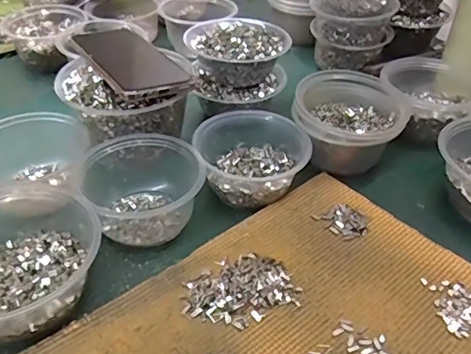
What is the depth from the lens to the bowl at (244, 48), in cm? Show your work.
Edges: (183, 42), (292, 42)
Actual size parallel to the image plane ≈ 13.0 cm
Apparent size = 292 - 183 = 109 px
Focal length ≈ 500 px
Depth = focal length × actual size / apparent size = 500 × 13.0 / 109 = 59.6 cm
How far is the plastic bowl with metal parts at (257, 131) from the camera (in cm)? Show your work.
Edges: (191, 143), (311, 144)
Actual size parallel to the image plane ≈ 12.3 cm
Apparent size = √((311 - 191)² + (144 - 143)²) = 120 px
Depth = focal length × actual size / apparent size = 500 × 12.3 / 120 = 51.2 cm
